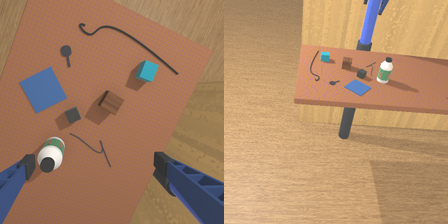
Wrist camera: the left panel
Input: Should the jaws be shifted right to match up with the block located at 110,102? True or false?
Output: True.
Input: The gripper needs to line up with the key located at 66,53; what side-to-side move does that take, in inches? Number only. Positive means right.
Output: -2.1
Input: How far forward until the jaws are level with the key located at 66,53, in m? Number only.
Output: 0.314
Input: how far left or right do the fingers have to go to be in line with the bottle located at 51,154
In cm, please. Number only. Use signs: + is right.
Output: -8.2
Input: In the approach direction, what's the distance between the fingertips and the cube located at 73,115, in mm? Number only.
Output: 281
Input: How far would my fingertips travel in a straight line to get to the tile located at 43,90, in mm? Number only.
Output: 335
